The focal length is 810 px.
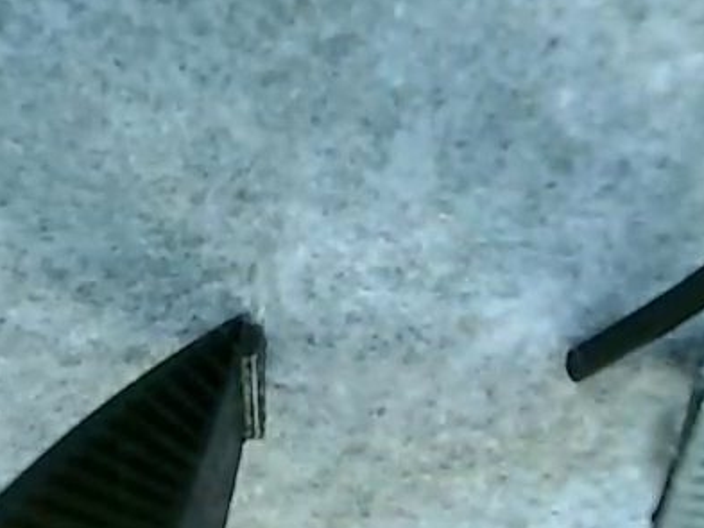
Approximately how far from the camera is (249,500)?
140 mm

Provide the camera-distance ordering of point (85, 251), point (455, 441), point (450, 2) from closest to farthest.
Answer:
point (450, 2), point (85, 251), point (455, 441)

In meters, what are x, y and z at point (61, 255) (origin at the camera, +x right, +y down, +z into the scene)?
(-0.040, -0.001, 0.109)

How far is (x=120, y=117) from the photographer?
96 millimetres

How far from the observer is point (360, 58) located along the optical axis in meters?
0.092

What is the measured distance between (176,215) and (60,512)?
39 millimetres

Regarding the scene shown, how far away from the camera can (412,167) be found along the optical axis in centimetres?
10.1

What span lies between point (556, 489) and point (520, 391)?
2.4cm

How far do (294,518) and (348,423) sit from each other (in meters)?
0.025

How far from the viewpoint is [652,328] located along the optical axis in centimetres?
11.2

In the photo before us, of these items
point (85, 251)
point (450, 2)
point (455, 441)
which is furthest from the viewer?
point (455, 441)

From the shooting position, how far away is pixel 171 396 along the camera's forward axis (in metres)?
0.104

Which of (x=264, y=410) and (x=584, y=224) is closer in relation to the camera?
(x=584, y=224)

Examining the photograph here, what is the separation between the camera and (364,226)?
106 millimetres

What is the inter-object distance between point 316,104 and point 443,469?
6.8cm

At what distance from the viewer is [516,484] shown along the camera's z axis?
0.137 m

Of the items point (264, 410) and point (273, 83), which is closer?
point (273, 83)

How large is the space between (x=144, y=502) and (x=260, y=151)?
0.043 metres

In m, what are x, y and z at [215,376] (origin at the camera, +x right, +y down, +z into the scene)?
(-0.018, 0.015, 0.108)

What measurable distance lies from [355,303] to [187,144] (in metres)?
0.033

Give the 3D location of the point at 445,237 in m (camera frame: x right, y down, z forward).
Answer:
(0.012, -0.004, 0.107)

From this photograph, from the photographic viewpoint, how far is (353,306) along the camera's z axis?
115mm
